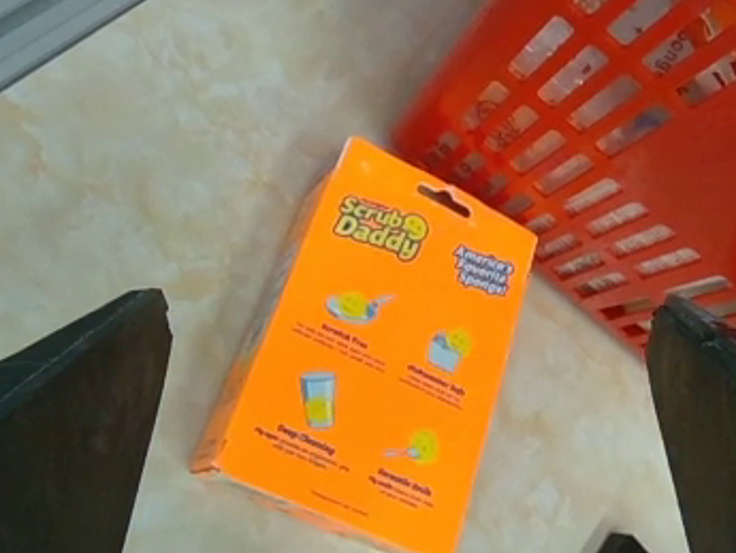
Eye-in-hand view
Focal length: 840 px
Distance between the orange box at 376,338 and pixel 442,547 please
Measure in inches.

around 3.3 in

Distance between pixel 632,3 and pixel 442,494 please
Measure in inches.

around 7.7 in

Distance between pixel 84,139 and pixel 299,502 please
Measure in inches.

around 6.9 in

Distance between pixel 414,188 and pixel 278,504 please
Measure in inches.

around 5.6 in

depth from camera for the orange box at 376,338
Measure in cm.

around 33.7 cm

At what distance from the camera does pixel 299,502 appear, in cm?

around 31.2 cm

